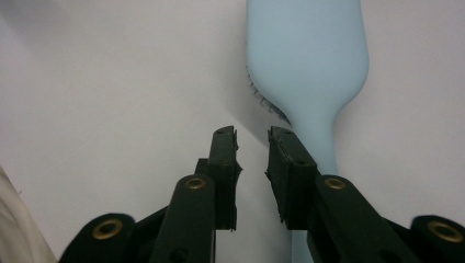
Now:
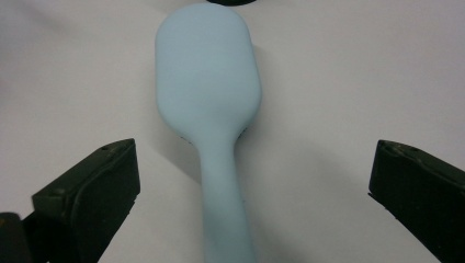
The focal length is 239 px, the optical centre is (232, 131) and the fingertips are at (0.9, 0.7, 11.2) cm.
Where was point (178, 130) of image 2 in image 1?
[272, 98]
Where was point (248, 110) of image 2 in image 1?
[353, 86]
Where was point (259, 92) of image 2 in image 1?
[366, 67]
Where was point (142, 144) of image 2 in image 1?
[210, 96]
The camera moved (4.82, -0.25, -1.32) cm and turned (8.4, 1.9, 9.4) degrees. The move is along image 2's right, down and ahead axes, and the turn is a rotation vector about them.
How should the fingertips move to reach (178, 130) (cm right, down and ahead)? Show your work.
Same point in image 1: (272, 98)
Lens distortion: small
With the camera's turn undone = (272, 98) rotated by (-8.4, -1.9, -9.4) degrees = (261, 128)
Disparity in x = 261 - 178 = 83 px
Pixels from centre = 261 - 232 = 29 px
Depth = (focal length * move right - pixels from centre * move ahead) / disparity = (239 * 4.82 - 29 * (-1.32)) / 83 = (1151.98 - (-38.28)) / 83 = 1190.26 / 83 = 14.3 cm
Right of the camera = (x - centre x) * depth / focal length = (178 - 232) * 14.3 / 239 = -3.2 cm
Down from the camera = (y - centre y) * depth / focal length = (130 - 131) * 14.3 / 239 = -0.1 cm
From the fingertips = (right, down, depth) - fingertips = (-3.2, -0.1, 14.3) - (0.9, 0.7, 11.2) = (-4.1, -0.8, 3.1) cm
If I closed now, would that point be between the fingertips? no
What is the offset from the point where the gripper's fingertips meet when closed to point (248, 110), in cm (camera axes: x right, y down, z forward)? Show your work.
Same point in image 1: (353, 86)
Lens distortion: small
With the camera's turn undone = (353, 86) rotated by (-8.4, -1.9, -9.4) degrees = (335, 104)
Disparity in x = 335 - 248 = 87 px
Pixels from centre = 335 - 232 = 103 px
Depth = (focal length * move right - pixels from centre * move ahead) / disparity = (239 * 4.82 - 103 * (-1.32)) / 87 = (1151.98 - (-135.96)) / 87 = 1287.94 / 87 = 14.8 cm
Right of the camera = (x - centre x) * depth / focal length = (248 - 232) * 14.8 / 239 = 1.0 cm
Down from the camera = (y - centre y) * depth / focal length = (110 - 131) * 14.8 / 239 = -1.3 cm
From the fingertips = (right, down, depth) - fingertips = (1.0, -1.3, 14.8) - (0.9, 0.7, 11.2) = (0.1, -2.0, 3.6) cm
If I closed now, would that point be between the fingertips? no
